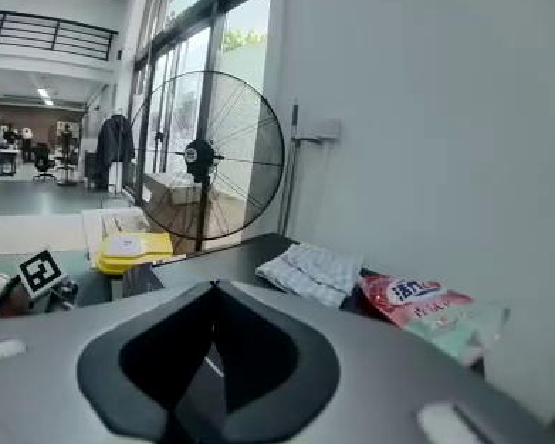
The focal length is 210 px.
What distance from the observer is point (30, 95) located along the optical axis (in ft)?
7.67

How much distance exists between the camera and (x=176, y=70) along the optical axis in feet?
6.29

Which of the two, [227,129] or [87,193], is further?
[87,193]

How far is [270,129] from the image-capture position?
33.09 inches

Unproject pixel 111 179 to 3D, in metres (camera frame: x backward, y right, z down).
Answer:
(-3.088, -2.999, -0.684)

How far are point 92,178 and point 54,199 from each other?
93.0cm

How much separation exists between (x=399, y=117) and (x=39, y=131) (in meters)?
6.85

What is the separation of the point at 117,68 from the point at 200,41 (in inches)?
98.86

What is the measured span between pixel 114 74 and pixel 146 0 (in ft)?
5.40

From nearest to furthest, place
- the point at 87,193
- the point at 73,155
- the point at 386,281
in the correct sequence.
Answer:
the point at 386,281 < the point at 87,193 < the point at 73,155

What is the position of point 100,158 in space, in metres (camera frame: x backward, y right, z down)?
(-2.396, -2.637, -0.883)

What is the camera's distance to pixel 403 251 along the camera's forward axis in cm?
75.7

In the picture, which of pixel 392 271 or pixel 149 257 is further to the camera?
pixel 149 257

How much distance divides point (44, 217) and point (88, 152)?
196.8 centimetres

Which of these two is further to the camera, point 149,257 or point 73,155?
point 73,155

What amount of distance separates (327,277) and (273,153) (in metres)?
0.58

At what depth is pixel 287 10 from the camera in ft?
2.59

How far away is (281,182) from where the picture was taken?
948 mm

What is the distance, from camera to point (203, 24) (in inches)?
61.76

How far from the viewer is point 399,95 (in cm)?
66.0

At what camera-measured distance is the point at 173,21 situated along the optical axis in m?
1.67

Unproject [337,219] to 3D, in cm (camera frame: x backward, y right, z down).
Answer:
(-88.8, 23.8, -0.8)

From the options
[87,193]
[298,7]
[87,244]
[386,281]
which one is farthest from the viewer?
[87,193]
